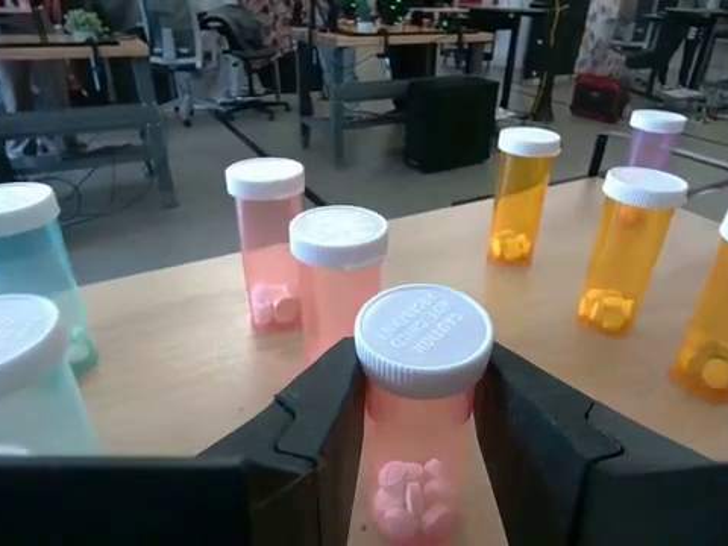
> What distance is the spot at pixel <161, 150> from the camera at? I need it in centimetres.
around 247.7 cm
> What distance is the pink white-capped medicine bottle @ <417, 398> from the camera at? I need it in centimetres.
around 9.0 cm
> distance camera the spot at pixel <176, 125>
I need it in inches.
around 154.9 in
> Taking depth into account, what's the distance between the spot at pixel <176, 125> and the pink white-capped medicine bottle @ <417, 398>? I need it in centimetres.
around 429.2 cm
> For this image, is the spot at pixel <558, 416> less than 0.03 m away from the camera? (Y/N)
N
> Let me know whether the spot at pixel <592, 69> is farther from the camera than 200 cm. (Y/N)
Y
